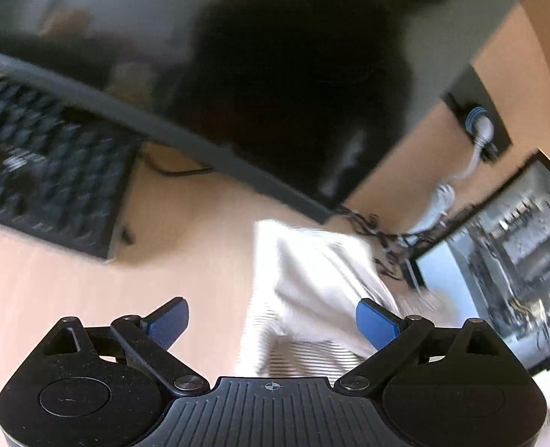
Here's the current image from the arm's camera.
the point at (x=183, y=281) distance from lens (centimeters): 24.7
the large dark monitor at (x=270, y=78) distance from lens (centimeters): 18.9
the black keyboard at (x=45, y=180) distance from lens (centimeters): 17.1
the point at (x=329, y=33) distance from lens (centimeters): 16.7
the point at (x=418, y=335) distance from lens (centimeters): 7.6
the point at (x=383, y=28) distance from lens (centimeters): 16.3
